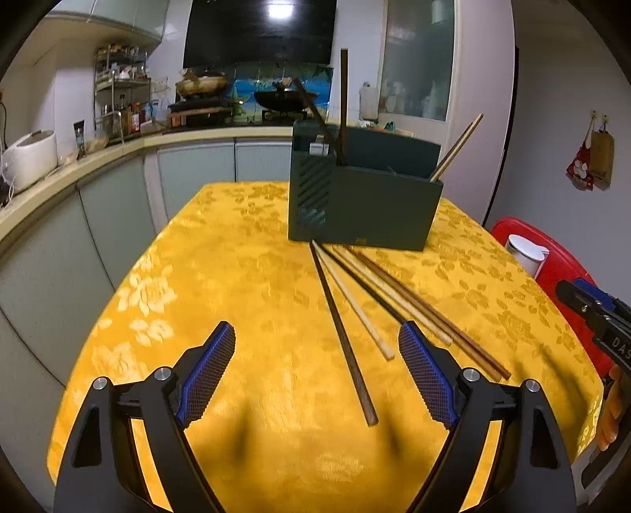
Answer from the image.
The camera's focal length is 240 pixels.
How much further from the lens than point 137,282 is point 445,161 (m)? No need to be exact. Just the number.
0.05
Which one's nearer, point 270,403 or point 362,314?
point 270,403
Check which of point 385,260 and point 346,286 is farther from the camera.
point 385,260
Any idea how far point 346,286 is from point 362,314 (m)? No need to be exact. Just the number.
0.05
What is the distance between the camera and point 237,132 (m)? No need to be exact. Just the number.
0.84
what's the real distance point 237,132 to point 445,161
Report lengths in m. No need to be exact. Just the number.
0.82
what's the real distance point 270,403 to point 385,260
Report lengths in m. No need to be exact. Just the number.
0.24
